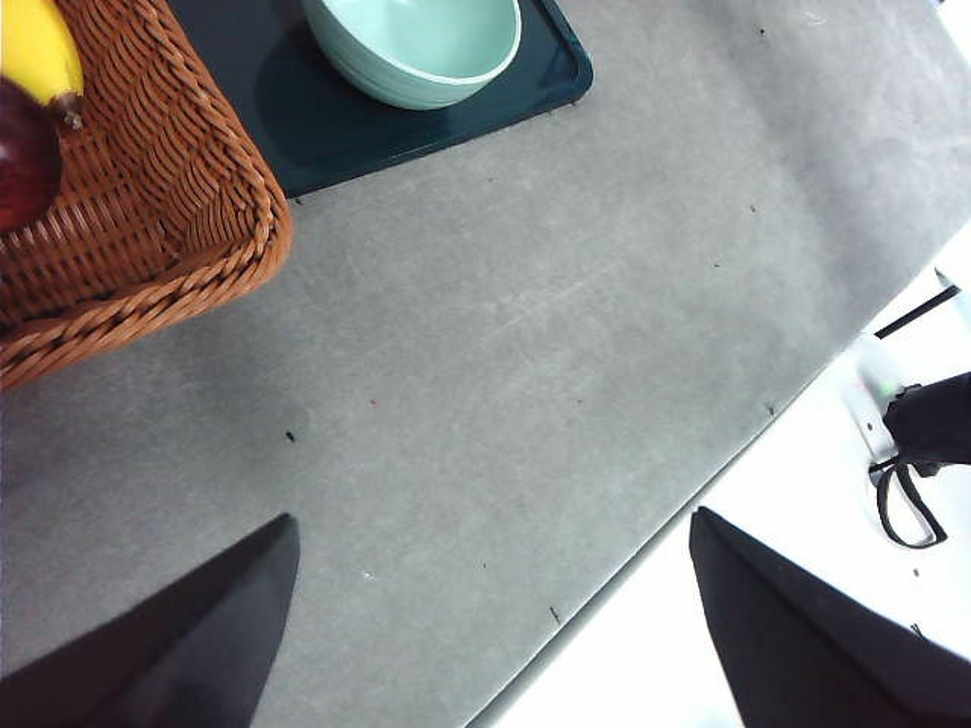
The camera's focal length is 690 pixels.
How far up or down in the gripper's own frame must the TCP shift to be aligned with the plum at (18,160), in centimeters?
5.4 cm up
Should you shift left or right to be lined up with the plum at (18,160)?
Left
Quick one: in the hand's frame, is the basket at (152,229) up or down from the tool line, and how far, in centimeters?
2.0 cm up
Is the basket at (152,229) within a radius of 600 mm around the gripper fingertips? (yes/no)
Yes
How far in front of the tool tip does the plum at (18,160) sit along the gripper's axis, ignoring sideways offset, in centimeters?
14.6 cm
